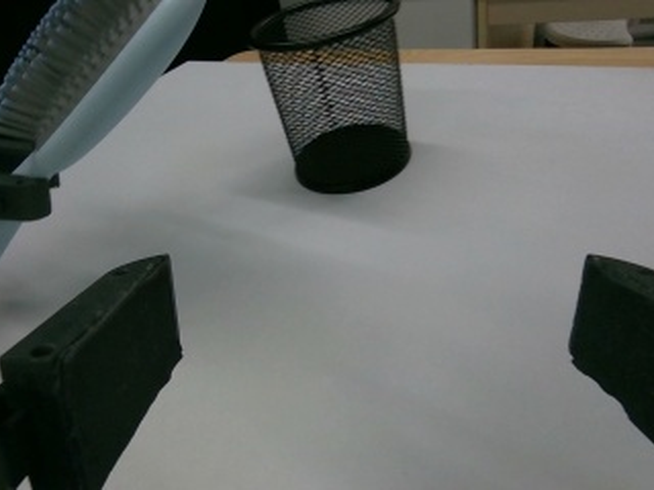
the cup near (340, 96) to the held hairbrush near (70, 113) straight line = 5.2 inches.
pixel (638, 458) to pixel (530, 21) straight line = 56.8 inches.
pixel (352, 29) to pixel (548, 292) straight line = 6.2 inches.
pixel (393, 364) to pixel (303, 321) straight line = 2.0 inches.
